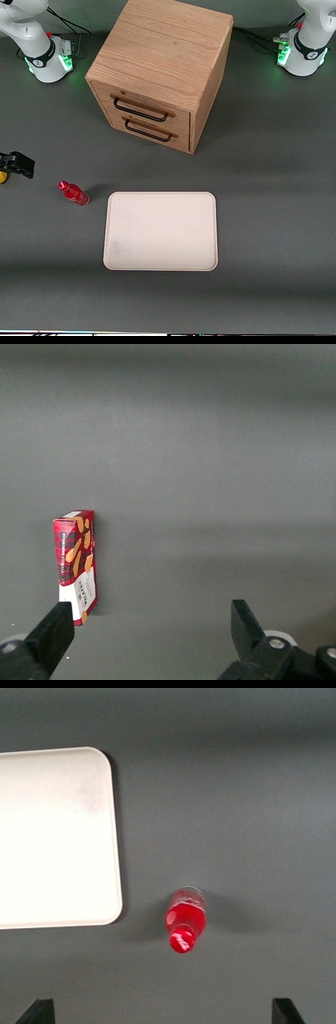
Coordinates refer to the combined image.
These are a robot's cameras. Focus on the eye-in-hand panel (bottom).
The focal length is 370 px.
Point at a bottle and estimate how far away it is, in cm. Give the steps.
Pixel: (185, 918)
Edges: (165, 920), (206, 920)
Apparent size = 206 - 165 = 41 px
True size ≈ 5.1 cm
Distance = focal length × true size / apparent size = 370 × 5.1 / 41 = 46.0 cm
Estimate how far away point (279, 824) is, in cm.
55.1
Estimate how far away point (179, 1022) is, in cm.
60.7
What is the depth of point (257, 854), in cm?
55.9
